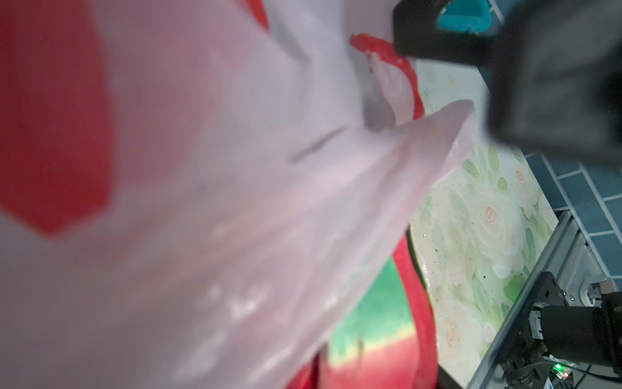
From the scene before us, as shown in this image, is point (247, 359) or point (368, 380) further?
point (247, 359)

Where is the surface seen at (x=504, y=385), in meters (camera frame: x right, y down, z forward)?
(0.234, 0.215, 0.268)

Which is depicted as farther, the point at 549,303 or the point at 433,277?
the point at 549,303

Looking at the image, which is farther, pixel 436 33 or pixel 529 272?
pixel 529 272

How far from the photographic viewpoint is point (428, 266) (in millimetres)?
273

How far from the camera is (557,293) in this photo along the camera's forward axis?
0.365m

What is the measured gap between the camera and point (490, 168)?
0.410m

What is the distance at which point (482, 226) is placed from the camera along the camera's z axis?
1.142 ft

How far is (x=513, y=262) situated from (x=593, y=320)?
9.8 cm

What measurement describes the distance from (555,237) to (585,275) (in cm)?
9.2

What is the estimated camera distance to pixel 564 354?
0.283 meters

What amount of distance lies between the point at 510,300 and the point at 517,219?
0.454 ft

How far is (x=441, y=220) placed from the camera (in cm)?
30.9

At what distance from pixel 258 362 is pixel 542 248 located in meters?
0.534

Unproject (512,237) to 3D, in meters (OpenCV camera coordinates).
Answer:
(0.317, 0.065, 0.376)

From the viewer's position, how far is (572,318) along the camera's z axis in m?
0.286

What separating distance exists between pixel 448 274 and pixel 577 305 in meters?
0.317

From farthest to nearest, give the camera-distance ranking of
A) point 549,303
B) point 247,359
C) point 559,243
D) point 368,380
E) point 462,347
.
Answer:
point 559,243 → point 549,303 → point 462,347 → point 247,359 → point 368,380

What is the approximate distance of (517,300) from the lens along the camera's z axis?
0.331 m

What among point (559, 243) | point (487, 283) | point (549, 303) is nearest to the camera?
point (487, 283)

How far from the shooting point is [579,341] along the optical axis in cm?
27.2

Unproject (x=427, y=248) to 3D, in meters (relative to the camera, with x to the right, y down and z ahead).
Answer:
(0.139, 0.062, 0.282)

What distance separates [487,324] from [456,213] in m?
0.135
